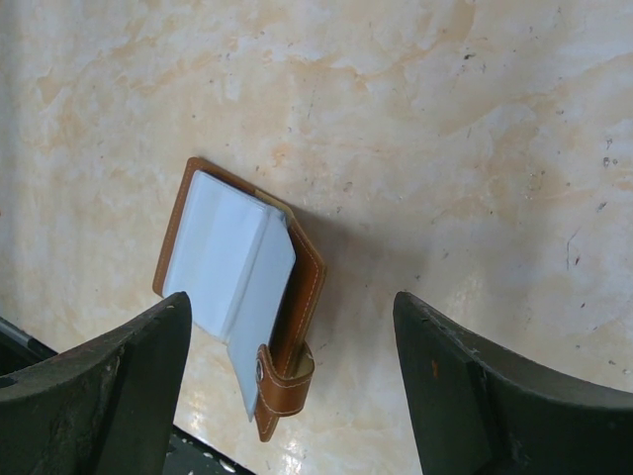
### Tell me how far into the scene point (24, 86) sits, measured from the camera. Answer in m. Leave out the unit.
0.391

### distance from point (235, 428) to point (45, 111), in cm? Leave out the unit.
32.2

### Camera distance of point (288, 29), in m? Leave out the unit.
0.242

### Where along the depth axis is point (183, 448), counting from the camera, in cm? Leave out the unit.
31.3

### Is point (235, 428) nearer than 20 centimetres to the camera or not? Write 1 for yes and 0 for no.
0

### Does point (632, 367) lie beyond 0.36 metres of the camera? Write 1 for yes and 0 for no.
0

